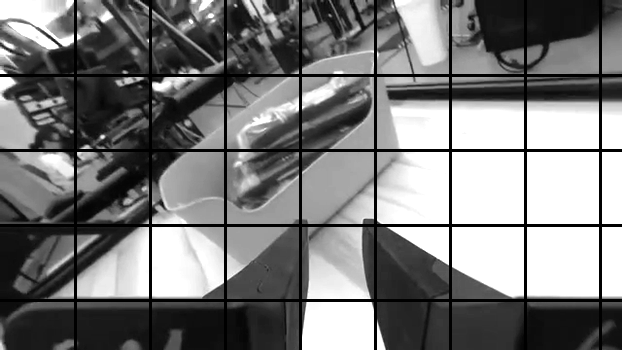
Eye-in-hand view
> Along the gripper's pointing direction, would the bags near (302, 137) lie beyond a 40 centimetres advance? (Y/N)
N.
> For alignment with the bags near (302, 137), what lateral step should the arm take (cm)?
left 1.8
